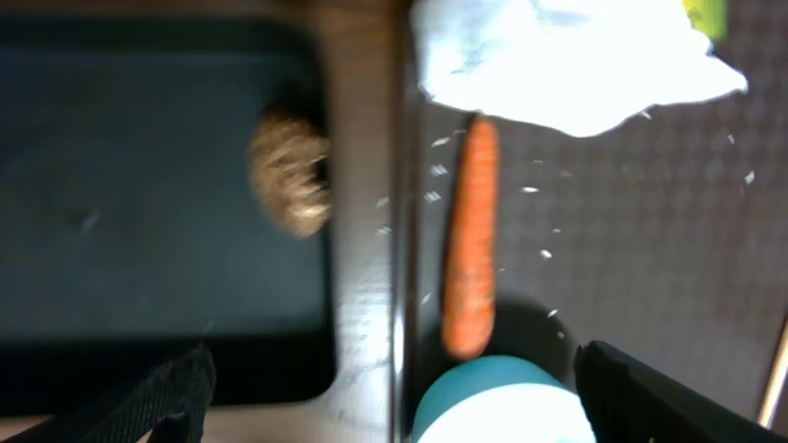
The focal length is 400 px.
- In gripper-forward terms, how far away is the black tray at <152, 266> from the tips?
- About 116 millimeters.
- How far past the fingertips, in the pointing direction, is the carrot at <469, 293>?
- 106 millimeters.
- For the next grasp on the black tray at <152, 266>, shift left or shift right?
- For the black tray at <152, 266>, it's left.
- Which way should I jog the tool to line it up with the carrot, left or right?
- Pretty sure it's right.
